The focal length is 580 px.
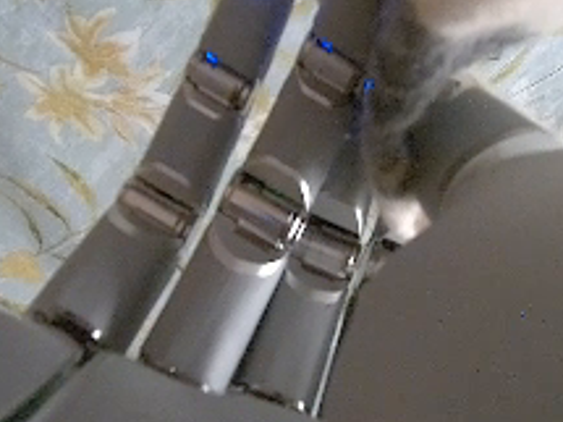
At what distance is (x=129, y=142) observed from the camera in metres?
0.483

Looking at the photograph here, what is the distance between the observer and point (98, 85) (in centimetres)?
45.1

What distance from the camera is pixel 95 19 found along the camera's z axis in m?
0.421

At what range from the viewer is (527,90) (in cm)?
47.4

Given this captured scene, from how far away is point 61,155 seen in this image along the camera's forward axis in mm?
486

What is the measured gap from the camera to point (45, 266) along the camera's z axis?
56.3cm

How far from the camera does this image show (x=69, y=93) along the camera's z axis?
0.453m

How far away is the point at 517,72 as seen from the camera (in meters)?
0.464

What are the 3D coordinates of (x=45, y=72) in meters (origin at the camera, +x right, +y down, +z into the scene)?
(-0.170, -0.091, 0.442)

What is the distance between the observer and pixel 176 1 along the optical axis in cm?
41.6
